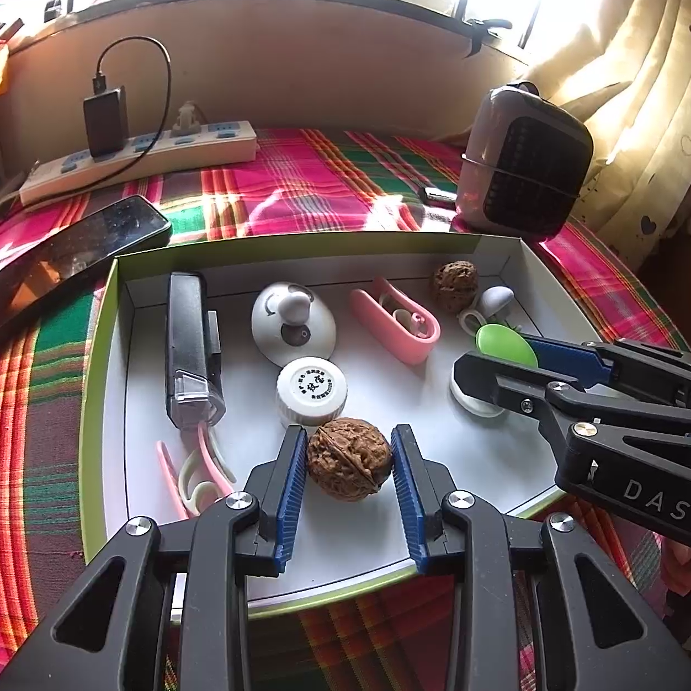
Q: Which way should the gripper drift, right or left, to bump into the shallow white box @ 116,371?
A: left
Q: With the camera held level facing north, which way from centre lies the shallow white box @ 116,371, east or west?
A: west
